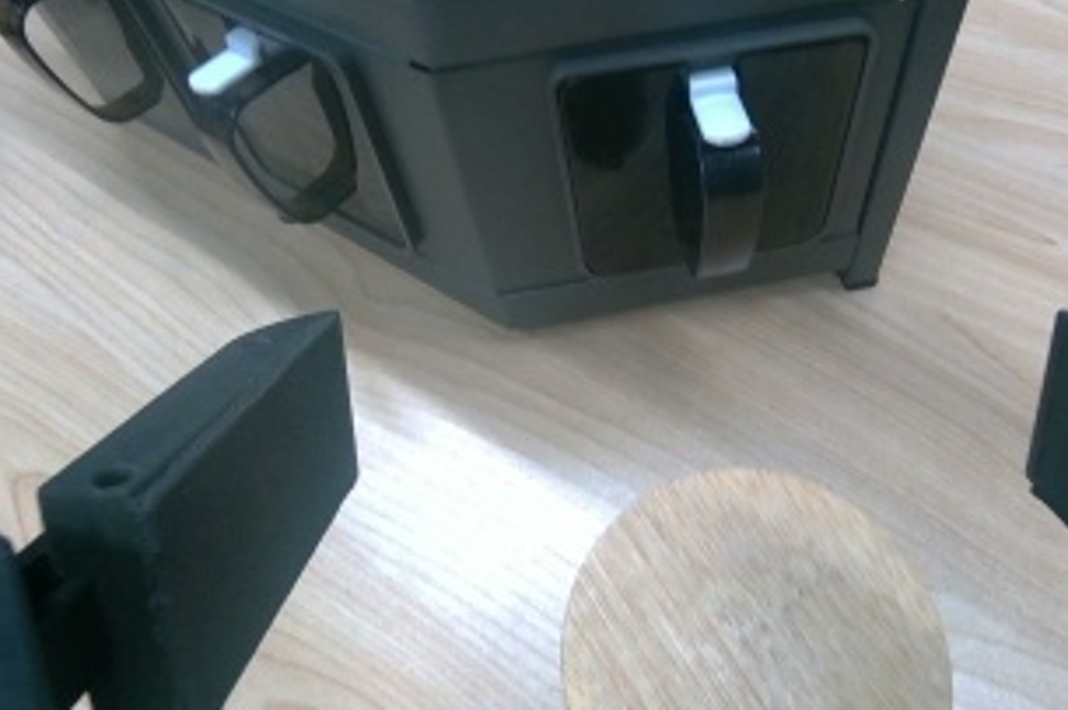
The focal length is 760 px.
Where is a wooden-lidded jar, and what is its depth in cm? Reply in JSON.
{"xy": [754, 592], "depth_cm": 13.8}
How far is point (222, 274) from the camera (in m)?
0.301
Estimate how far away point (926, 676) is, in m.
0.128
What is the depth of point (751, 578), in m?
0.140
